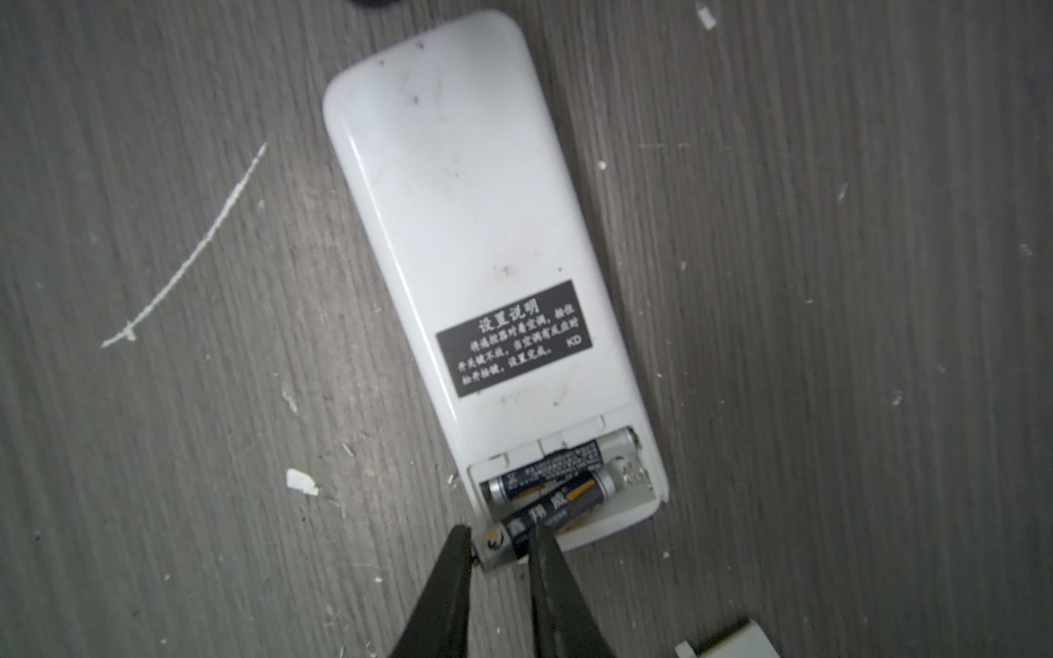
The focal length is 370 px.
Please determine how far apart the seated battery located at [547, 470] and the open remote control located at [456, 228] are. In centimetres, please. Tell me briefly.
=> 6.4cm or so.
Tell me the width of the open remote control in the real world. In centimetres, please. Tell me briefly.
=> Around 5.2cm, I'd say.
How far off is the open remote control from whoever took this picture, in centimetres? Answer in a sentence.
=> I'd say 9.2cm.
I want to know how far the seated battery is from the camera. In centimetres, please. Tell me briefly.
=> About 9.8cm.
